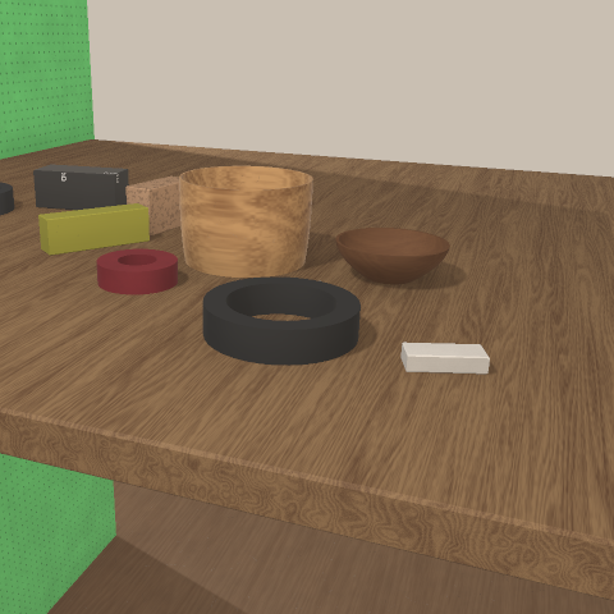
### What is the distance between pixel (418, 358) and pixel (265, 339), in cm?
9.5

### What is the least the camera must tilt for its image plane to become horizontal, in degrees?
70

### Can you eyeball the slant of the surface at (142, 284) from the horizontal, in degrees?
90

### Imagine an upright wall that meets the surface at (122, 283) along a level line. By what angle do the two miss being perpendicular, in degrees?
90

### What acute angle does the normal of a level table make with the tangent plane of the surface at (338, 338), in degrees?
0

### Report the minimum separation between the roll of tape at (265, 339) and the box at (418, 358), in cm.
3.2

